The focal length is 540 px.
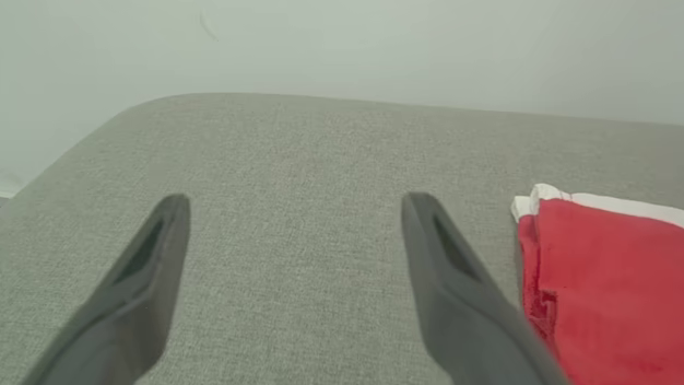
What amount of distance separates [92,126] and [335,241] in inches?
23.25

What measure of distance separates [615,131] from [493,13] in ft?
0.745

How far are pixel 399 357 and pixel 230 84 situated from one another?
1.721 feet

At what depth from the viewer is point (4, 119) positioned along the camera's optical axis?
77.3 cm

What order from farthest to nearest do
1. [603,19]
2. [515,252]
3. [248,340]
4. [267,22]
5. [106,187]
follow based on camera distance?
[267,22] → [603,19] → [106,187] → [515,252] → [248,340]

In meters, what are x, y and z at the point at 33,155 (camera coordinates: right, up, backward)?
(-0.495, 0.060, -0.798)

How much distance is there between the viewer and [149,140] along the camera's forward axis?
43.3 centimetres

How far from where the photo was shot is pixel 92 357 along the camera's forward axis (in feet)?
0.229

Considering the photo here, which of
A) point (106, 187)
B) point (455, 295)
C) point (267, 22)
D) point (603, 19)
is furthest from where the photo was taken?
point (267, 22)

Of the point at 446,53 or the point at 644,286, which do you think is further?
the point at 446,53

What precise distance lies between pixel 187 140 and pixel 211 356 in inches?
9.01

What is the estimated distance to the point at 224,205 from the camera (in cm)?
34.1

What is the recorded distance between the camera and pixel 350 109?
47.2 cm

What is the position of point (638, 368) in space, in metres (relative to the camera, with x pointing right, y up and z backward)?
(0.122, -0.073, -0.228)

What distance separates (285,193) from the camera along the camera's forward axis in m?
0.351

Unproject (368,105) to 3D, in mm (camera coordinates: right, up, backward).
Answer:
(23, 79, -483)

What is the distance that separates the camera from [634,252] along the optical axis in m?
0.284

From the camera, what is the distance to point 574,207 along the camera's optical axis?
1.013 ft

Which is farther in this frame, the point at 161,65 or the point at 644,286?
the point at 161,65

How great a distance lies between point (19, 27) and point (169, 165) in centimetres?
48.9

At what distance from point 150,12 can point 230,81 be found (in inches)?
5.23

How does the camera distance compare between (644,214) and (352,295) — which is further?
(644,214)

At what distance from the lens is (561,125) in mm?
450
